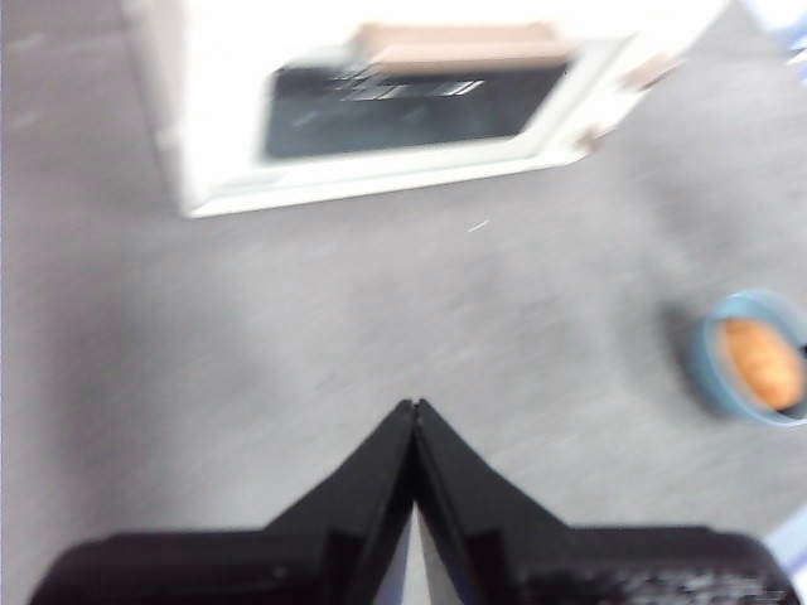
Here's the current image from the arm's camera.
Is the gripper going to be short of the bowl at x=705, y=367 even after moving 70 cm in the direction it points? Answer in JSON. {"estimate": false}
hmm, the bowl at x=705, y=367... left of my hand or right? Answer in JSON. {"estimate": "right"}
